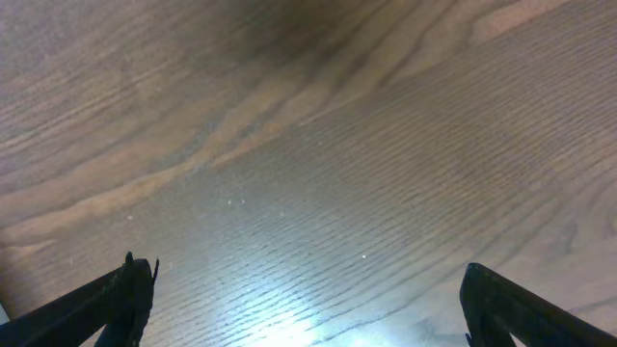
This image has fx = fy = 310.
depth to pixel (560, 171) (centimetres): 24.3
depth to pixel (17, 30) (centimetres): 24.3
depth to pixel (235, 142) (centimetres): 24.4
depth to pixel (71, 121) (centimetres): 24.6
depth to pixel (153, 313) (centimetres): 25.3
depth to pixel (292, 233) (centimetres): 24.8
